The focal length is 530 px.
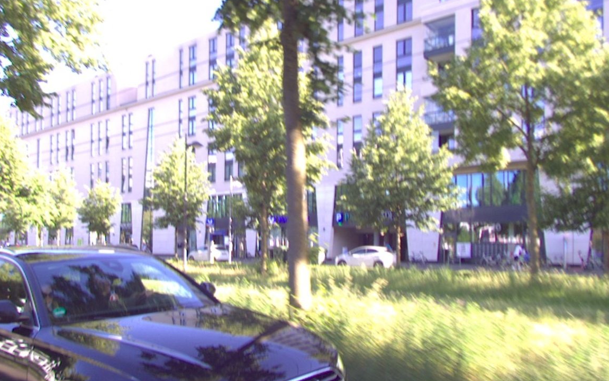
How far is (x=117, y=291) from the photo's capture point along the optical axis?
4.94 m

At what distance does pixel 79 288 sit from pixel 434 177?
28.1 meters

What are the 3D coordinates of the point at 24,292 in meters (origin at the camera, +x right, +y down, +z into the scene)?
(-2.82, 0.99, 5.02)

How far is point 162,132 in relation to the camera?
214 feet

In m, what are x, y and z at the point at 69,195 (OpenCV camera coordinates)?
(-24.94, 0.46, 54.04)

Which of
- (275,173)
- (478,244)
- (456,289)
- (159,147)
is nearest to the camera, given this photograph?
(456,289)

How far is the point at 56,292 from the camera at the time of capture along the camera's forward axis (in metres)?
5.26

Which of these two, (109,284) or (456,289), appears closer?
(109,284)

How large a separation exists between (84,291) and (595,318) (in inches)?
375

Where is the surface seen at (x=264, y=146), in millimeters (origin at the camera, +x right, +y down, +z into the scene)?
(-1481, -1528, 19303)

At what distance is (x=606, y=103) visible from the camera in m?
14.1

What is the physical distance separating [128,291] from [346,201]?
991 inches

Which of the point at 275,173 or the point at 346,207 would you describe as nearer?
the point at 275,173

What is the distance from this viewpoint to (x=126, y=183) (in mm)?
69116

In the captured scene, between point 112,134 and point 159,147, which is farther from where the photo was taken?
point 112,134

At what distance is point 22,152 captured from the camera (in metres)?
42.3

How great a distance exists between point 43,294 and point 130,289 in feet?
3.19

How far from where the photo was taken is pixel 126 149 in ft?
229

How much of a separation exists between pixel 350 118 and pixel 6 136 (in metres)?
40.5

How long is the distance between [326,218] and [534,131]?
34.7 metres

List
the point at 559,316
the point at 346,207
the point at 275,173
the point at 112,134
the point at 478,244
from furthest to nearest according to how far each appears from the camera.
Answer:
1. the point at 112,134
2. the point at 478,244
3. the point at 346,207
4. the point at 275,173
5. the point at 559,316

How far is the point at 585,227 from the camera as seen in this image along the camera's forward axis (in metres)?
25.1

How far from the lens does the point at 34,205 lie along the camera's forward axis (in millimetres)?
33185
